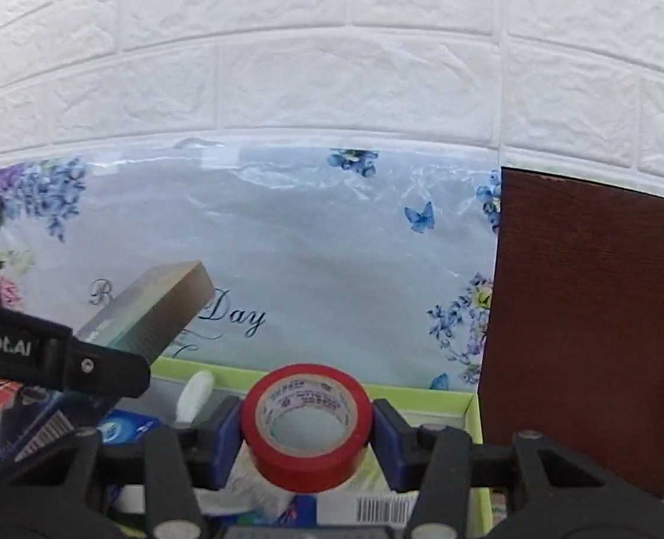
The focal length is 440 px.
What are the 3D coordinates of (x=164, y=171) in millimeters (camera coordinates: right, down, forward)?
(-123, -74, 302)

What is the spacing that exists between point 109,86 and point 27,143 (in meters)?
0.128

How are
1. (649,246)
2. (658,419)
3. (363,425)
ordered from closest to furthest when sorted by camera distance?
1. (363,425)
2. (649,246)
3. (658,419)

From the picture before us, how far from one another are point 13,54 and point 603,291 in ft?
1.893

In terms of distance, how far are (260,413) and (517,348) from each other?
0.208m

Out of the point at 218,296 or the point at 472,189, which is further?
the point at 218,296

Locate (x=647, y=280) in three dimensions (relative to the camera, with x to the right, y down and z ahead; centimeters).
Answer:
(21.3, 0.3, 23.8)

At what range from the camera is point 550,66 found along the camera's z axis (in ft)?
0.793

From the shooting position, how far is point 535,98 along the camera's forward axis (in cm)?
25.1

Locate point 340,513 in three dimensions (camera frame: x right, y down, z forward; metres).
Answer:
(0.006, 0.124, 0.198)

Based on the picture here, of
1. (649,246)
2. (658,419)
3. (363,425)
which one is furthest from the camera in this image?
(658,419)

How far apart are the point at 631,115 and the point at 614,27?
6.3 cm

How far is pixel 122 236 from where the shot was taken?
0.324 meters

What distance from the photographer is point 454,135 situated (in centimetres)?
27.2

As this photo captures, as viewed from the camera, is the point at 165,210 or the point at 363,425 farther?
the point at 165,210

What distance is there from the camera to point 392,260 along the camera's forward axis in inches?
10.97

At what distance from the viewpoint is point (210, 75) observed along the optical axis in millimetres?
298

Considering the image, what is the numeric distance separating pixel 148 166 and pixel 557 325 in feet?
1.023

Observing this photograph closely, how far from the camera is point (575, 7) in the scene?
8.81 inches

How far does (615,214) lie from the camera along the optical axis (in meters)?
0.237

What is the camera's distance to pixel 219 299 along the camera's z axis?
0.316 m

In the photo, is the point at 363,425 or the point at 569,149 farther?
the point at 569,149

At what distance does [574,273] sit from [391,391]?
146mm
